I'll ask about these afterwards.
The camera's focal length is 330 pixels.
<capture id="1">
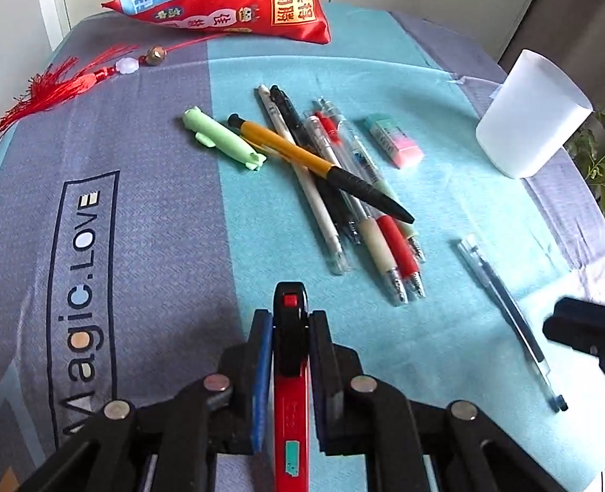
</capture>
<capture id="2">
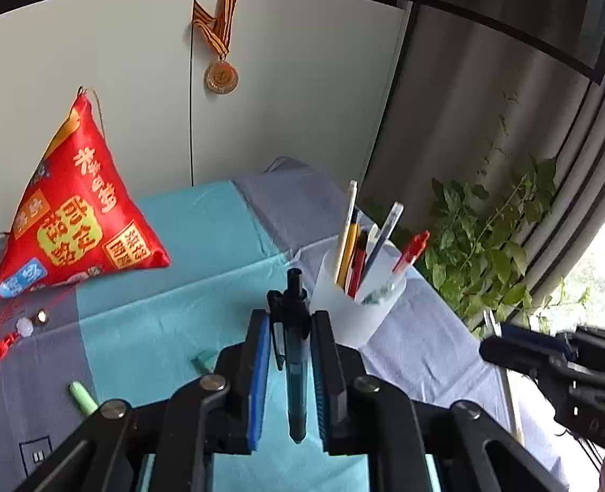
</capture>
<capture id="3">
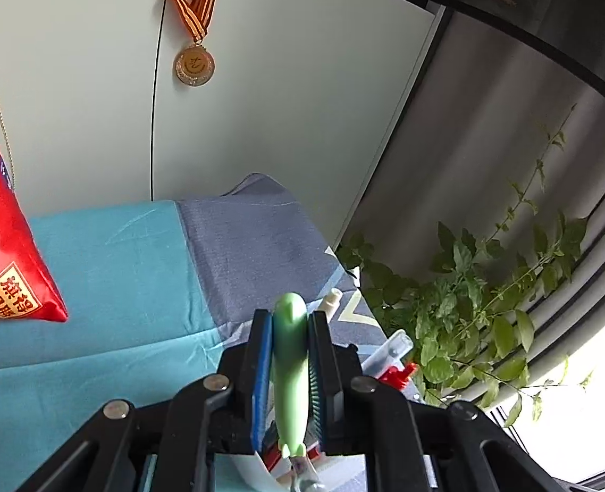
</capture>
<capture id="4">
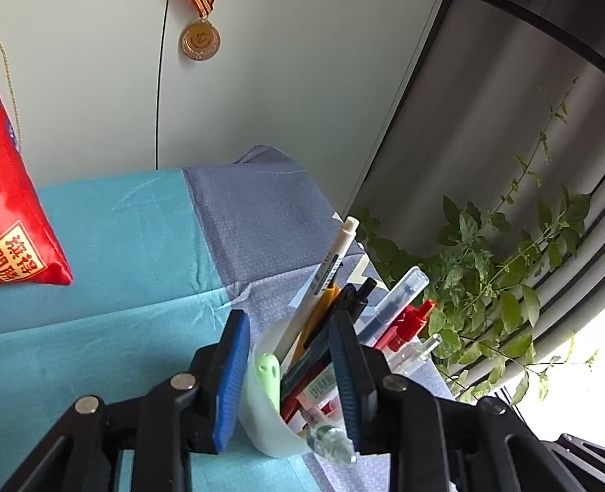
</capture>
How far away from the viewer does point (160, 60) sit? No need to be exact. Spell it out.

forty-one centimetres

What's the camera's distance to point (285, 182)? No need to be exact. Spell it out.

forty centimetres

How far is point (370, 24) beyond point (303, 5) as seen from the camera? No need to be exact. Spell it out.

eight centimetres

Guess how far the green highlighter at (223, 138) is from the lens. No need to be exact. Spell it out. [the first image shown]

nineteen centimetres

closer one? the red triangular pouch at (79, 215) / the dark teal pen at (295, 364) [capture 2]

the dark teal pen

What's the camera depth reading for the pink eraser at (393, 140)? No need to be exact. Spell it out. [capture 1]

twenty-one centimetres

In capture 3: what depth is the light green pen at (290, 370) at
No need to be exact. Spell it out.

eleven centimetres

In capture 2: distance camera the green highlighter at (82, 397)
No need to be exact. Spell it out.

twenty-two centimetres

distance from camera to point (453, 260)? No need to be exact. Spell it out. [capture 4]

forty-seven centimetres

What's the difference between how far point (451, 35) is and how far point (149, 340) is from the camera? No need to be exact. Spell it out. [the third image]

thirty-four centimetres

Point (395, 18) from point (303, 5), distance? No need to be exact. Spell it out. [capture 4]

twenty-one centimetres

